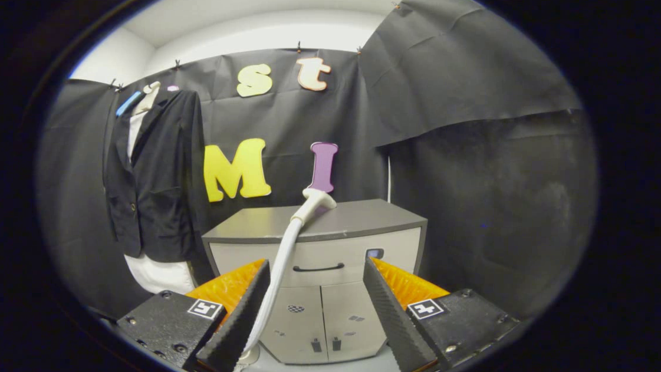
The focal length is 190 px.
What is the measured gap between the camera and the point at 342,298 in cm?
40.9

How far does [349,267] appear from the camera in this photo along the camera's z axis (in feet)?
1.31

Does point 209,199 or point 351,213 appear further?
point 209,199

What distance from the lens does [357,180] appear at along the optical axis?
0.99 metres

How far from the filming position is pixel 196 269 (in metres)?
0.43

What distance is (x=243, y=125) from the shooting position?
840 mm

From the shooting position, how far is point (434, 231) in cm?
61.2

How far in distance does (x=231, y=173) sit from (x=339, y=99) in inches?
27.75

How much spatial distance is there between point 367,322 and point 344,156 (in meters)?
0.86

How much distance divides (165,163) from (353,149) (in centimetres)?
84.6

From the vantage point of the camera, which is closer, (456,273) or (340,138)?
(456,273)

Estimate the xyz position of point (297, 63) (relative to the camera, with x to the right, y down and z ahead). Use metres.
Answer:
(-0.178, -0.811, 0.865)

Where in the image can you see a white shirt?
(160, 275)

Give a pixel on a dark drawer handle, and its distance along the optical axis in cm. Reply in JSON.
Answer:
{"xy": [319, 269], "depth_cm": 38.5}

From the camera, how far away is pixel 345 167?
991 mm

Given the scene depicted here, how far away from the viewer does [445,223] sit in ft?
1.84

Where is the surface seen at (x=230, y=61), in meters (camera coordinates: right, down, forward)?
(-0.599, -0.889, 0.783)

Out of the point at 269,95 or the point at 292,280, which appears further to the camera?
the point at 269,95

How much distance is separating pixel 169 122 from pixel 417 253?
82.5 centimetres
